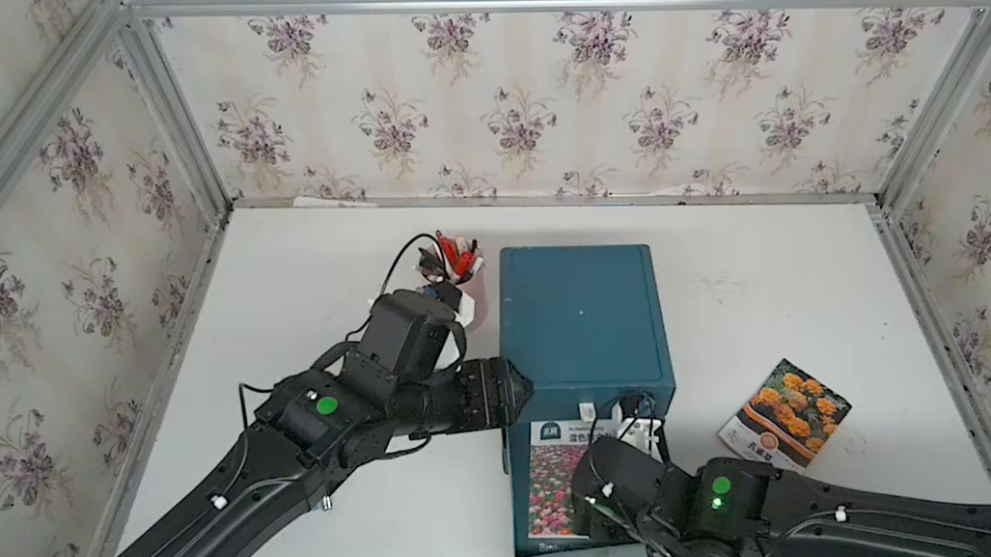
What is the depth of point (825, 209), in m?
1.240
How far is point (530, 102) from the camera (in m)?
1.130
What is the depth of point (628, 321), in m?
0.801
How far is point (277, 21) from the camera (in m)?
1.011
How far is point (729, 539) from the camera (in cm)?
53.5
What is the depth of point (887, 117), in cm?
115.7
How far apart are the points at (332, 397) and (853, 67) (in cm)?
94.8
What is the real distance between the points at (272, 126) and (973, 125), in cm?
109.0
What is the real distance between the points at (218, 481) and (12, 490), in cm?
48.5
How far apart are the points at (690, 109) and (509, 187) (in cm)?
33.6
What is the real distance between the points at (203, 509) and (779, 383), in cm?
78.1
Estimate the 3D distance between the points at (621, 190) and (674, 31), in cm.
31.0
